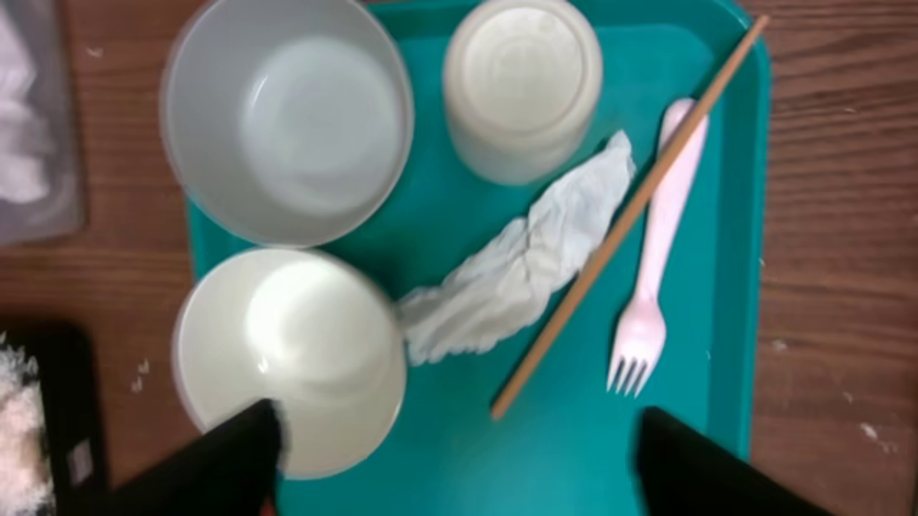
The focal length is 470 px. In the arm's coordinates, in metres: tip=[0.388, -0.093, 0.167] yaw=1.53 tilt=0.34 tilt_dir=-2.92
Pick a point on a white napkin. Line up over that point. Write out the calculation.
White napkin: at (464, 314)
Going straight down, the gripper lands at: (486, 287)
Offset right in the picture ≈ -0.011 m
Offset up in the picture ≈ -0.013 m
Picture right, in the arm's axes = (cos(yaw), sin(yaw)) = (cos(1.53), sin(1.53)) = (0.041, 0.999)
Picture up, in the arm's axes = (-sin(yaw), cos(yaw)) = (-0.999, 0.041)
Move = offset right × picture right + offset up × picture up = -0.011 × (0.041, 0.999) + (-0.013) × (-0.999, 0.041) = (0.013, -0.012) m
New position = tip + move = (0.388, -0.093) + (0.013, -0.012) = (0.401, -0.105) m
Length of the move = √(0.013² + (-0.012)²) = 0.018 m
Lined up already (within 0.02 m)? 0.018 < 0.02, so yes
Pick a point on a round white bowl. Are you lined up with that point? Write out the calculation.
Round white bowl: at (289, 113)
Going straight down, the gripper lands at: (486, 287)
Offset right in the picture ≈ -0.110 m
Offset up in the picture ≈ 0.093 m
Picture right, in the arm's axes = (cos(yaw), sin(yaw)) = (cos(1.53), sin(1.53)) = (0.041, 0.999)
Picture up, in the arm's axes = (-sin(yaw), cos(yaw)) = (-0.999, 0.041)
Move = offset right × picture right + offset up × picture up = -0.110 × (0.041, 0.999) + 0.093 × (-0.999, 0.041) = (-0.097, -0.106) m
New position = tip + move = (0.388, -0.093) + (-0.097, -0.106) = (0.291, -0.199) m
Length of the move = √((-0.097)² + (-0.106)²) = 0.144 m
Lined up (within 0.02 m)? 0.144 ≥ 0.02, so no
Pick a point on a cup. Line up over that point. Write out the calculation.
Cup: at (524, 55)
Going straight down, the gripper lands at: (486, 287)
Offset right in the picture ≈ 0.014 m
Offset up in the picture ≈ 0.096 m
Picture right, in the arm's axes = (cos(yaw), sin(yaw)) = (cos(1.53), sin(1.53)) = (0.041, 0.999)
Picture up, in the arm's axes = (-sin(yaw), cos(yaw)) = (-0.999, 0.041)
Move = offset right × picture right + offset up × picture up = 0.014 × (0.041, 0.999) + 0.096 × (-0.999, 0.041) = (-0.095, 0.018) m
New position = tip + move = (0.388, -0.093) + (-0.095, 0.018) = (0.293, -0.075) m
Length of the move = √((-0.095)² + 0.018²) = 0.097 m
Lined up already (within 0.02 m)? 0.097 ≥ 0.02, so no
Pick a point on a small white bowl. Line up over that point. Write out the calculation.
Small white bowl: at (289, 336)
Going straight down, the gripper lands at: (486, 287)
Offset right in the picture ≈ -0.115 m
Offset up in the picture ≈ -0.034 m
Picture right, in the arm's axes = (cos(yaw), sin(yaw)) = (cos(1.53), sin(1.53)) = (0.041, 0.999)
Picture up, in the arm's axes = (-sin(yaw), cos(yaw)) = (-0.999, 0.041)
Move = offset right × picture right + offset up × picture up = -0.115 × (0.041, 0.999) + (-0.034) × (-0.999, 0.041) = (0.029, -0.116) m
New position = tip + move = (0.388, -0.093) + (0.029, -0.116) = (0.417, -0.209) m
Length of the move = √(0.029² + (-0.116)²) = 0.120 m
Lined up already (within 0.02 m)? 0.120 ≥ 0.02, so no
